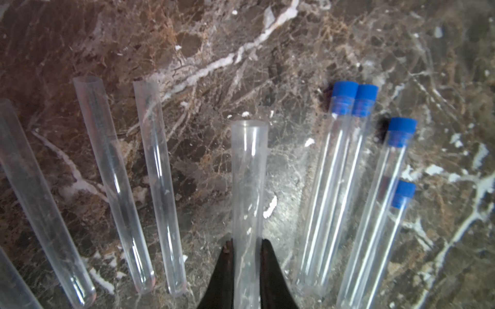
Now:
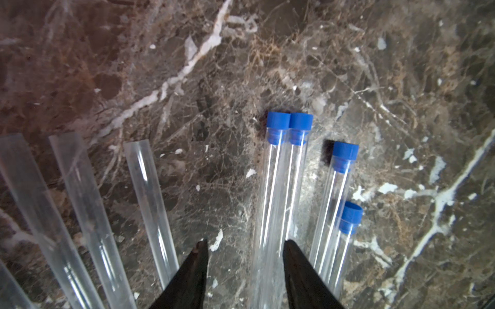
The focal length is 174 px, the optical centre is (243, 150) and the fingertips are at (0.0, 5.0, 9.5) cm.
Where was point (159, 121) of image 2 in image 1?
[231, 83]
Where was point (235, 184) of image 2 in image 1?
[294, 152]
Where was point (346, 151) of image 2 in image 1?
[406, 124]
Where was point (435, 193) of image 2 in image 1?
[477, 179]
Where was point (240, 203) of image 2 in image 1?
[297, 172]
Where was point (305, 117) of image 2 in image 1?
[372, 88]
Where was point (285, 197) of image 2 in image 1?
[341, 170]
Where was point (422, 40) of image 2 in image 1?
[474, 33]
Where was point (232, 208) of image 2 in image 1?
[288, 176]
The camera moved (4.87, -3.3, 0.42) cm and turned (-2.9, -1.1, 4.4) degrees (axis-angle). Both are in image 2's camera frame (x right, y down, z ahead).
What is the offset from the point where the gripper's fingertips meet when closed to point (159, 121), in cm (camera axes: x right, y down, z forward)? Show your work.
In image 1: (231, 83)
Lens distortion: small
Corrected for the turn = (231, 83) rotated by (2.9, 1.1, -4.4) degrees = (229, 74)
Shift in x = 229 − 159 = 70 px
Pixels from centre = 229 − 243 = -14 px
Depth = (focal length × move right − pixels from centre × move ahead) ÷ shift = (174 × 4.87 − (-14) × 0.42) ÷ 70 = (847.38 − (-5.88)) ÷ 70 = 853.26 ÷ 70 = 12.2 cm
Right of the camera = (x − centre x) × depth ÷ focal length = (159 − 243) × 12.2 ÷ 174 = -5.9 cm
Down from the camera = (y − centre y) × depth ÷ focal length = (121 − 150) × 12.2 ÷ 174 = -2.0 cm
From the fingertips = (right, down, depth) − fingertips = (-5.9, -2.0, 12.2) − (0.0, 5.0, 9.5) = (-5.9, -7.0, 2.7) cm
Between the fingers? no
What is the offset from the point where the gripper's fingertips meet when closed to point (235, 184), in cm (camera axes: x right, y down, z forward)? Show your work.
In image 1: (294, 152)
Lens distortion: small
Corrected for the turn = (294, 152) rotated by (2.9, 1.1, -4.4) degrees = (297, 139)
Shift in x = 297 − 235 = 62 px
Pixels from centre = 297 − 243 = 54 px
Depth = (focal length × move right − pixels from centre × move ahead) ÷ shift = (174 × 4.87 − 54 × 0.42) ÷ 62 = (847.38 − 22.68) ÷ 62 = 824.7 ÷ 62 = 13.3 cm
Right of the camera = (x − centre x) × depth ÷ focal length = (235 − 243) × 13.3 ÷ 174 = -0.6 cm
Down from the camera = (y − centre y) × depth ÷ focal length = (184 − 150) × 13.3 ÷ 174 = 2.6 cm
From the fingertips = (right, down, depth) − fingertips = (-0.6, 2.6, 13.3) − (0.0, 5.0, 9.5) = (-0.6, -2.4, 3.8) cm
Between the fingers? no
